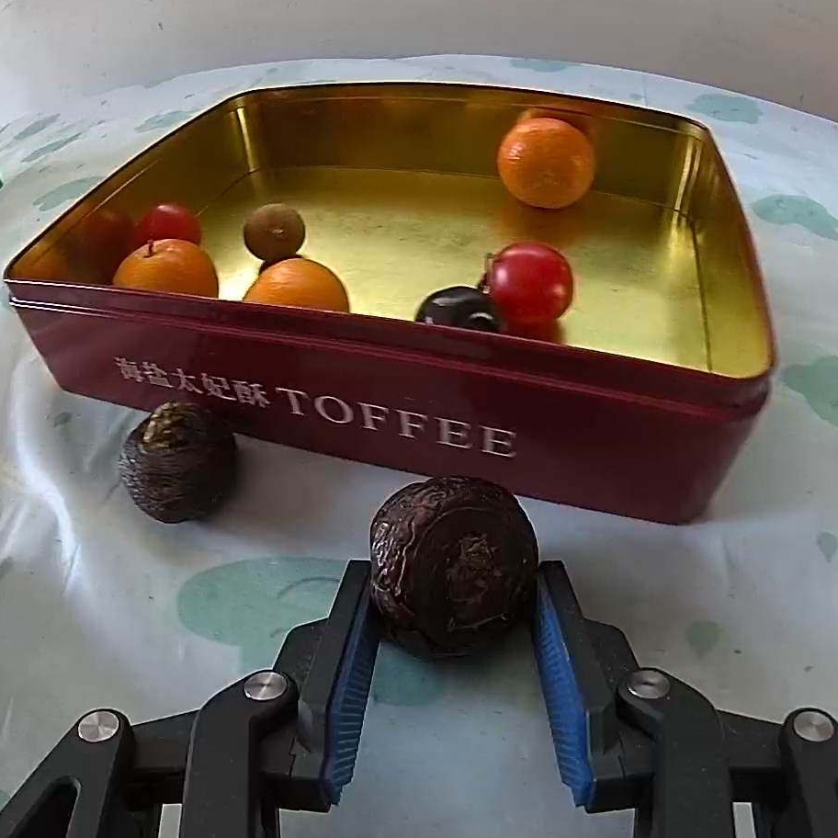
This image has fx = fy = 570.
### Is the dark wrinkled fruit seen at column 454, row 560 small enough across to fit between gripper fingers set to 2cm?
No.

### For the dark wrinkled fruit seen at column 454, row 560 to reach the red toffee tin seen at column 413, row 427, which vertical direction in the image does it need to move?
Up.

